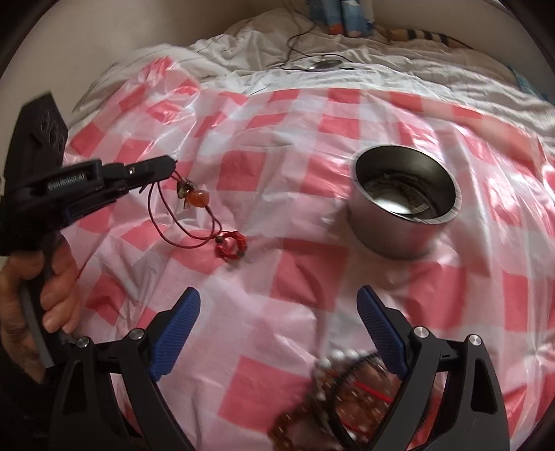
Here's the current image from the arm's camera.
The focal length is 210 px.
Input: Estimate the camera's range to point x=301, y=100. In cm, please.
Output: About 31.6 centimetres
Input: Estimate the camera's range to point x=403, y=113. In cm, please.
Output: About 25.6 centimetres
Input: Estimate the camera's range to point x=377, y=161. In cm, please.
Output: About 17.8 centimetres
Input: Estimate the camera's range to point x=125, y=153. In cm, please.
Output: About 24.9 centimetres
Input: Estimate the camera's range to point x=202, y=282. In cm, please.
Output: About 18.1 centimetres
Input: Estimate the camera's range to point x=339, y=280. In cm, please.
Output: About 15.7 centimetres
